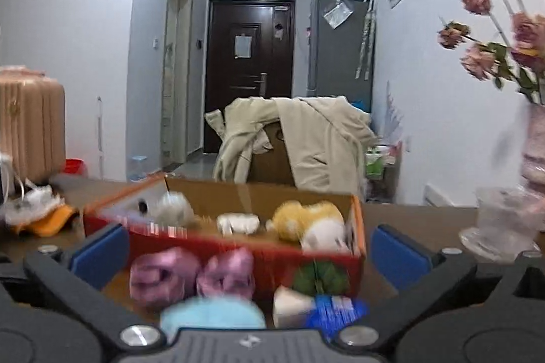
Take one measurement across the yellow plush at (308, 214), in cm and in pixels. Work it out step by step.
Physical size: about 9.5 cm
Edges: (273, 230), (333, 204)
Size in the image = sqrt((333 - 273)^2 + (230 - 204)^2) = 65 px
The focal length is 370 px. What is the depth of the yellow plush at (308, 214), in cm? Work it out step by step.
Depth = focal length * physical size / size in the image = 370 * 9.5 / 65 = 54.1 cm
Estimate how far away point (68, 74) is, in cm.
291.6
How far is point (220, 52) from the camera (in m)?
4.957
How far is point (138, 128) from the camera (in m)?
3.163
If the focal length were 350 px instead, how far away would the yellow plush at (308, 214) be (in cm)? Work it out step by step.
Depth = focal length * physical size / size in the image = 350 * 9.5 / 65 = 51.2 cm
